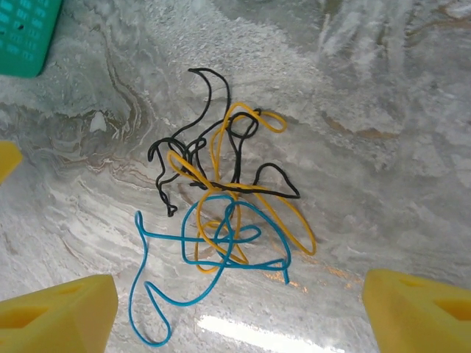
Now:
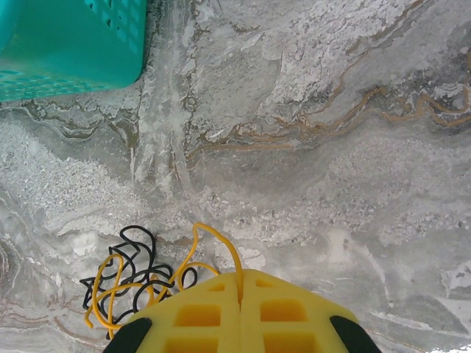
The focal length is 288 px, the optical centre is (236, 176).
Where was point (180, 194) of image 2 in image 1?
[383, 77]
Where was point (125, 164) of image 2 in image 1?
[313, 32]
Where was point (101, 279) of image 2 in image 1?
moved
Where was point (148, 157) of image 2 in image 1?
[348, 27]
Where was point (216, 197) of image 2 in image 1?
[437, 88]
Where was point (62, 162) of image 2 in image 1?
[229, 21]
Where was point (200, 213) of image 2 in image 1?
[406, 104]
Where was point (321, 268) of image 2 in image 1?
out of view
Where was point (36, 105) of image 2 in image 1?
out of view
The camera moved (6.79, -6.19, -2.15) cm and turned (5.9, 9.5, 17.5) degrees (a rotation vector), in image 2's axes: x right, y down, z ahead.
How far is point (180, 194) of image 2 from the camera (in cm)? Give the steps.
Same point in image 1: (383, 77)
Lens distortion: small
Without the rotation = (383, 77) rotated by (-5.9, -9.5, -17.5) degrees = (296, 85)
Parallax in x = 296 − 180 = 116 px
Pixels from centre = 296 − 236 = 60 px
Depth = (focal length × move right − pixels from centre × move ahead) ÷ parallax = (288 × 6.79 − 60 × (-2.15)) ÷ 116 = (1955.52 − (-129)) ÷ 116 = 2084.52 ÷ 116 = 18.0 cm
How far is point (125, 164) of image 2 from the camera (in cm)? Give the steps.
Same point in image 1: (313, 32)
Lens distortion: small
Without the rotation = (313, 32) rotated by (-5.9, -9.5, -17.5) degrees = (223, 61)
Parallax in y = 61 − 164 = -103 px
Pixels from centre = 61 − 176 = -115 px
Depth = (focal length × move down − pixels from centre × move ahead) ÷ parallax = (288 × (-6.19) − (-115) × (-2.15)) ÷ (-103) = (-1782.72 − 247.25) ÷ (-103) = -2029.97 ÷ (-103) = 19.7 cm
